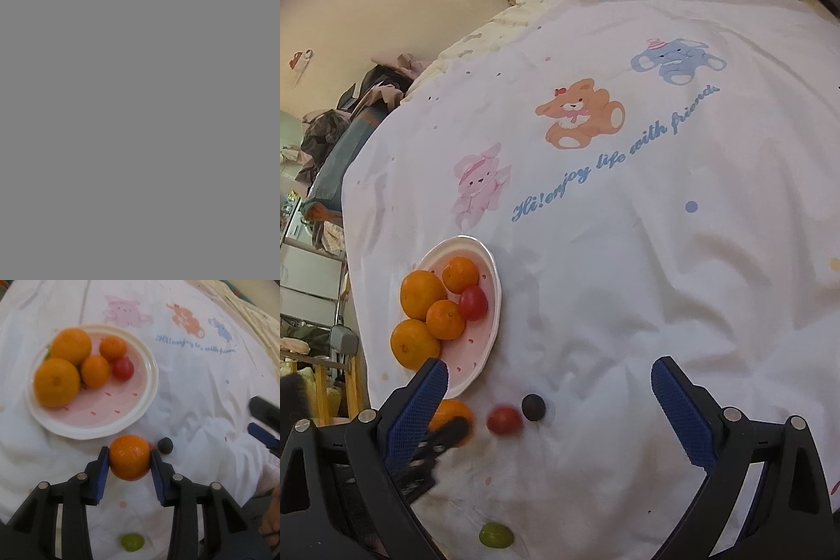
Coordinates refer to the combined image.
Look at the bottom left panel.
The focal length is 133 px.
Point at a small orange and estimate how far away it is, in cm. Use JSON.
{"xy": [129, 458], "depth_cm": 10.6}
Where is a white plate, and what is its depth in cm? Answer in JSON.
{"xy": [145, 400], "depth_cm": 17.2}
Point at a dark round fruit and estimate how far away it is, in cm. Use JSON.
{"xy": [165, 446], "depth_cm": 17.3}
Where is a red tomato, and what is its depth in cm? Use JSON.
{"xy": [123, 370], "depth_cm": 17.7}
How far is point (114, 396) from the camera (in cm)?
18.9
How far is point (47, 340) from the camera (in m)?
0.175
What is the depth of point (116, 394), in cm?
19.0
